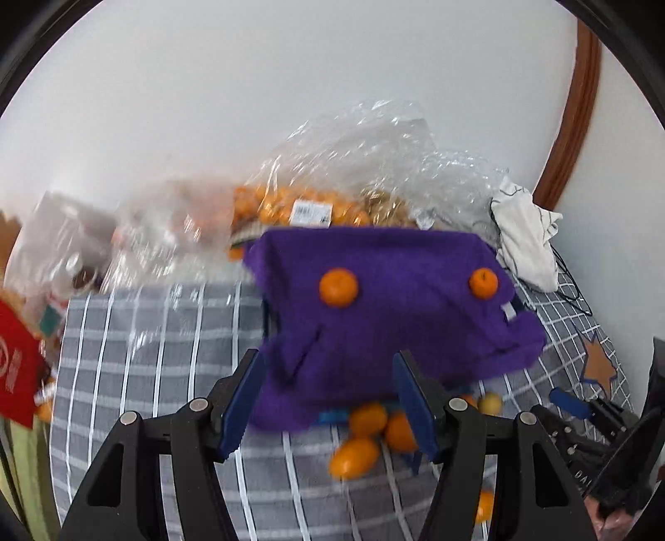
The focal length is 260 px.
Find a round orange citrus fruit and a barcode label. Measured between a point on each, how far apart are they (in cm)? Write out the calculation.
Round orange citrus fruit: at (338, 286), depth ≈ 26.4 cm
Barcode label: at (308, 213), depth ≈ 35.7 cm
Gap in the image plane ≈ 11.4 cm
Depth gap = 35.7 - 26.4 = 9.3 cm
Straight-line distance = sqrt(gap in the image plane^2 + depth gap^2) = sqrt(11.4^2 + 9.3^2) = 14.7 cm
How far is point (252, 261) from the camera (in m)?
0.285
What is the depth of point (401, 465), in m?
0.181
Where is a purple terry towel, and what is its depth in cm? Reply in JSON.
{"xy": [328, 357], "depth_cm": 23.9}
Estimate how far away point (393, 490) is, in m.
0.164
